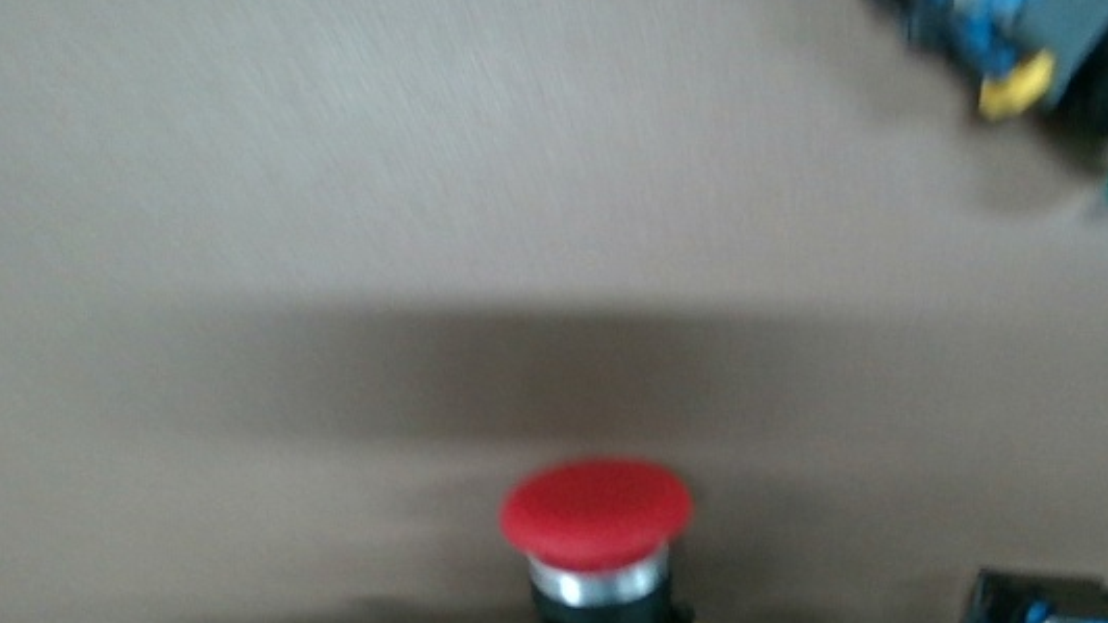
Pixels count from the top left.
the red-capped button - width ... 38 mm
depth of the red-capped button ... 155 mm
